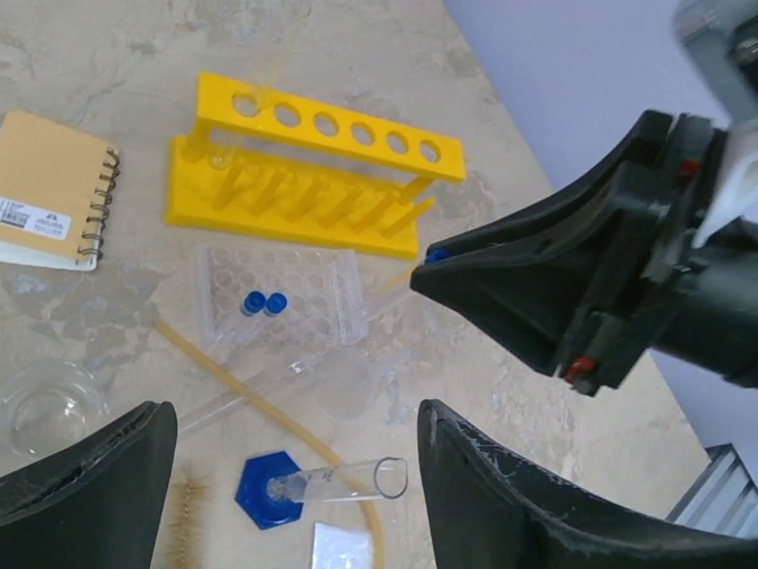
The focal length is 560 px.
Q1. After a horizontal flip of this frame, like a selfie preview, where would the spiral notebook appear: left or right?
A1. right

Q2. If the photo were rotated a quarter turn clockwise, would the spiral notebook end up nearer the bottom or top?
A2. top

